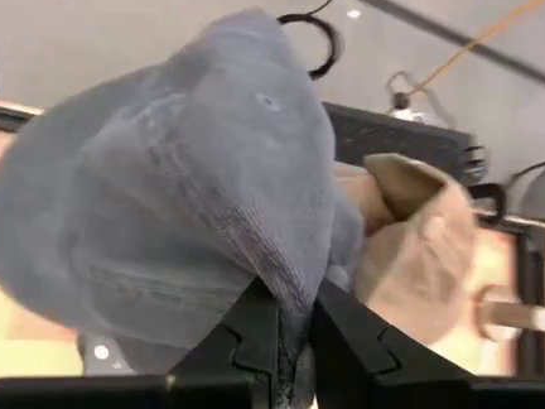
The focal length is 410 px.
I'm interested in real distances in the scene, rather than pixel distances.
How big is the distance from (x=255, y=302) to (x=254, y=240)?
0.014 m

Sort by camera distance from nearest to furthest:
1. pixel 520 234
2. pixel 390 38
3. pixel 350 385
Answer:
pixel 350 385 → pixel 520 234 → pixel 390 38

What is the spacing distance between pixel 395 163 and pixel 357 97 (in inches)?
57.36

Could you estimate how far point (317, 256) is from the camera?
96mm

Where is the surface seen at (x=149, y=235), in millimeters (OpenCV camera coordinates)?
(-35, 9, 115)

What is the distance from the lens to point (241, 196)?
9.5cm

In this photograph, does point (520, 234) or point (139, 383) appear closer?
point (139, 383)

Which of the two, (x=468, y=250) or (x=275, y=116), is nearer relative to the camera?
(x=275, y=116)

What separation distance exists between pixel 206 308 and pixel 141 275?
0.88 inches

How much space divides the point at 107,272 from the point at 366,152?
36.02 inches

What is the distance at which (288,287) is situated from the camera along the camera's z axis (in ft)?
0.294

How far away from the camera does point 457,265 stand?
0.292 metres

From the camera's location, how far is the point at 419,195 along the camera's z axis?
0.311 metres

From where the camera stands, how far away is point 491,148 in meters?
2.161

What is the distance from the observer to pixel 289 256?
92 mm

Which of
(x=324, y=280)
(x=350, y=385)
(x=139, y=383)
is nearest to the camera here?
(x=139, y=383)

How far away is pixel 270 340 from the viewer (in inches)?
2.70

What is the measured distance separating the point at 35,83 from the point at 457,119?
6.021 ft

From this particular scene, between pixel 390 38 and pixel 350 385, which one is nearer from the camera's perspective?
pixel 350 385

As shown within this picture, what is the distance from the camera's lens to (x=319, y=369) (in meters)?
0.083

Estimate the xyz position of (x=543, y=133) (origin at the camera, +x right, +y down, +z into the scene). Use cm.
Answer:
(153.5, -40.4, 240.6)

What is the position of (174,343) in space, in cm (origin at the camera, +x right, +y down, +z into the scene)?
(-2.8, 4.0, 11.4)

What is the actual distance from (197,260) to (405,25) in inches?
82.35
